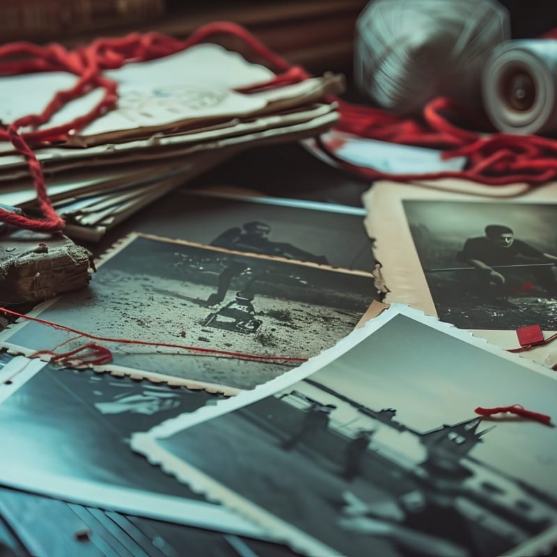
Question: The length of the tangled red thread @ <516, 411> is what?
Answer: 2.4 cm

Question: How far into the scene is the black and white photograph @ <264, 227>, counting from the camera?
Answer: 46.0 cm

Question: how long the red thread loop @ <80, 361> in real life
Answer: 2.7 cm

